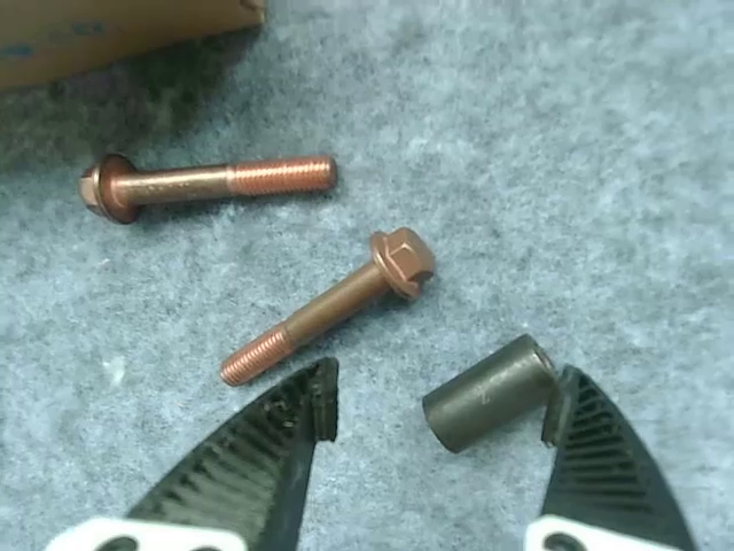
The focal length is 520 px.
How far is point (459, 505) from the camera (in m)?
0.152
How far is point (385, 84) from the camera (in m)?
0.139
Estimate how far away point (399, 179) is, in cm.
14.1
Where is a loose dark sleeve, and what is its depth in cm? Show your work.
Location: (487, 393)
Endpoints: (434, 432), (548, 360)
Span in the image = √((548 - 434)² + (432 - 360)²) = 135 px
True span ≈ 3.4 cm
Depth = focal length × true span / span in the image = 520 × 3.4 / 135 = 13.1 cm
